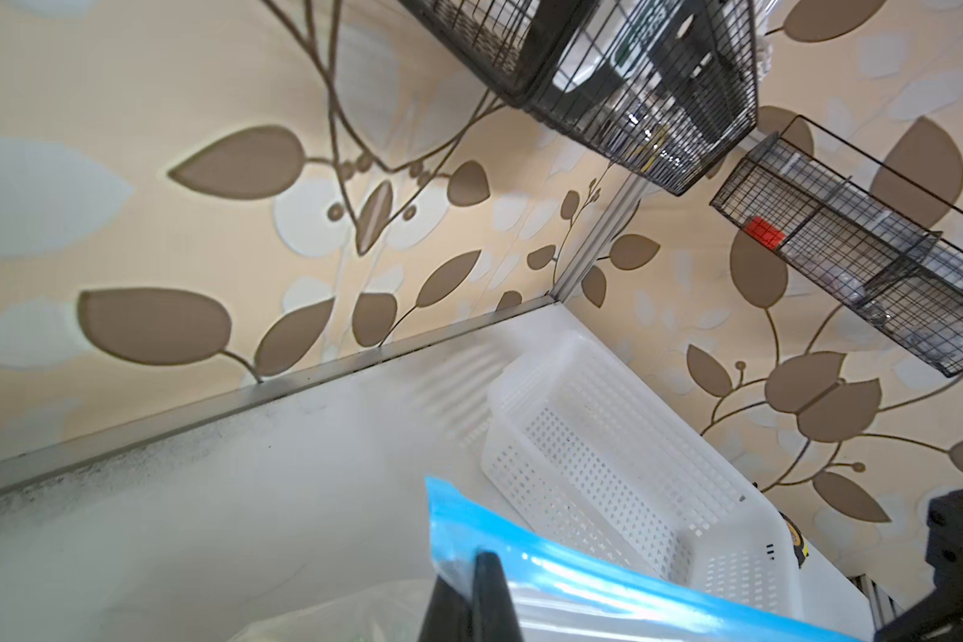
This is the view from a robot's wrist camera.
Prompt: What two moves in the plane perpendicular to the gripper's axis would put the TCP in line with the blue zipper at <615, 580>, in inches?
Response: right by 1.7 and down by 0.9

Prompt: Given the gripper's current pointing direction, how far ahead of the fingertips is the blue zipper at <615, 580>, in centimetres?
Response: 1.4

